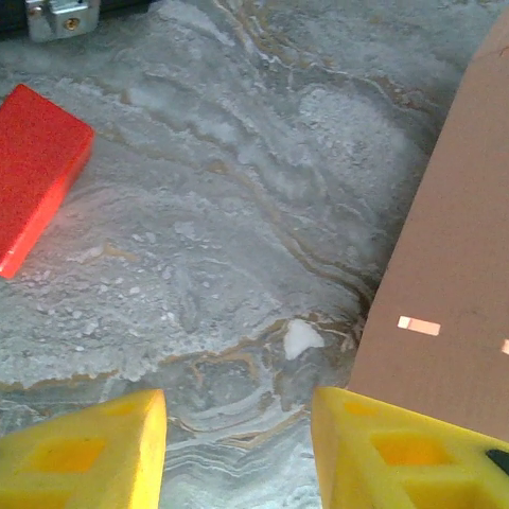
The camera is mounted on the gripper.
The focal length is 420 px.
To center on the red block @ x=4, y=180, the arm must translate left.
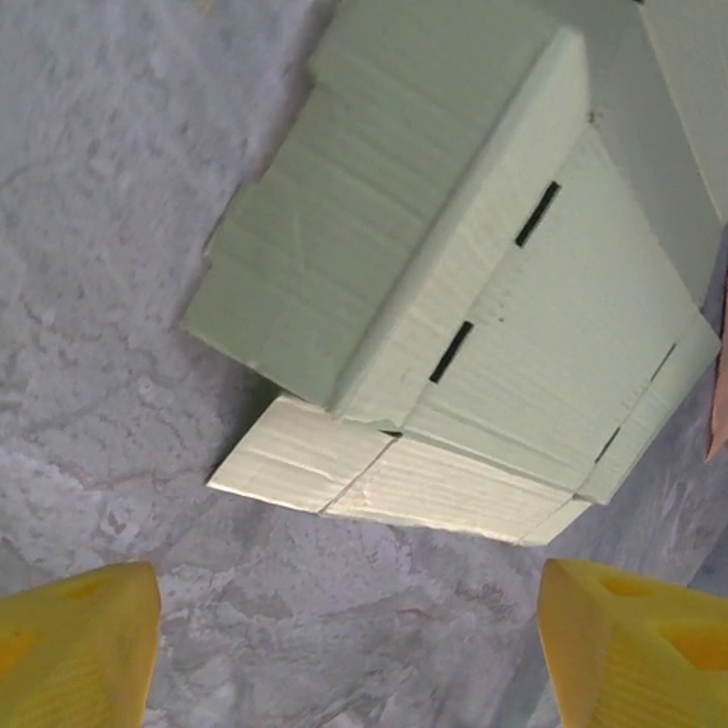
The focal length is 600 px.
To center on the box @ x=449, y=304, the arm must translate right.
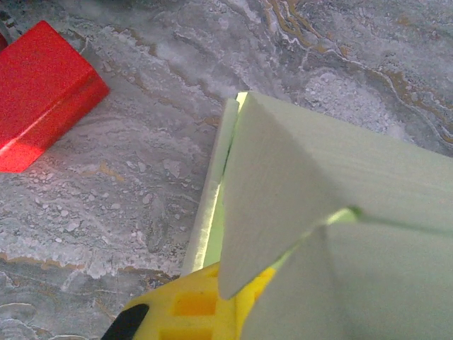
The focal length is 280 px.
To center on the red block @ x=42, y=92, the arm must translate left.
